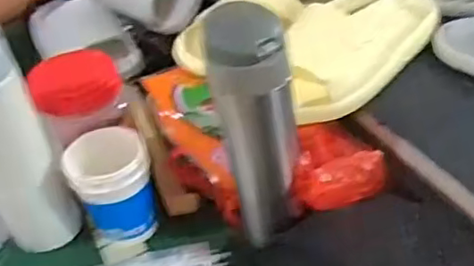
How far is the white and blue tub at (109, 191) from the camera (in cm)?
58.2
